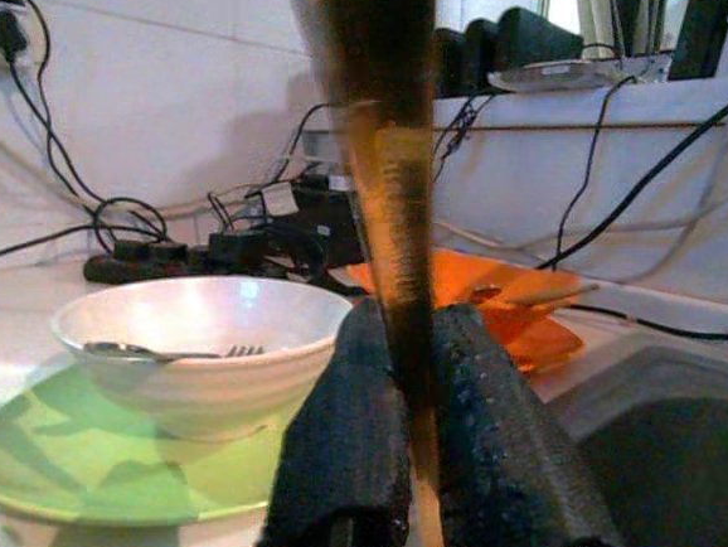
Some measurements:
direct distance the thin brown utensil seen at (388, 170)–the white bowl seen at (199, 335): 0.292 metres
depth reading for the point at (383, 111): 0.059 metres
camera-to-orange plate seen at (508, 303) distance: 0.349 metres
